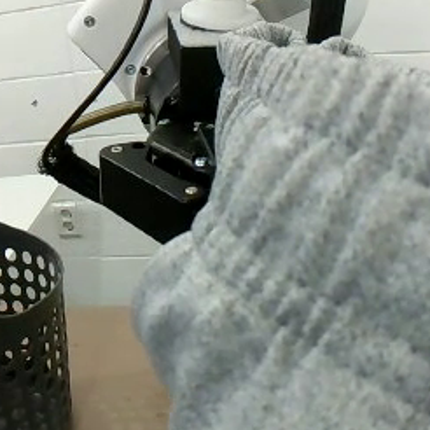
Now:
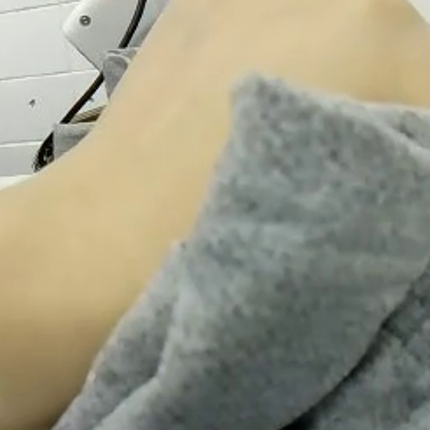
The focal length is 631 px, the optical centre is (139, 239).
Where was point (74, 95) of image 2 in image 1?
[77, 95]
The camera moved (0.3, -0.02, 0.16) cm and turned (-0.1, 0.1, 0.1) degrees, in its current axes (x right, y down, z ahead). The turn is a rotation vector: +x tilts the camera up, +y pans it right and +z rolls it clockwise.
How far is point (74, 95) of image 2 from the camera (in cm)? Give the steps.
Match in image 1: (77, 95)
Lens distortion: small
Without the rotation = (77, 95) rotated by (0.1, -0.1, -0.1) degrees = (76, 94)
Shift in x = 76 − 74 = 2 px, too small to triangulate
Depth by eye ≈ 171.2 cm
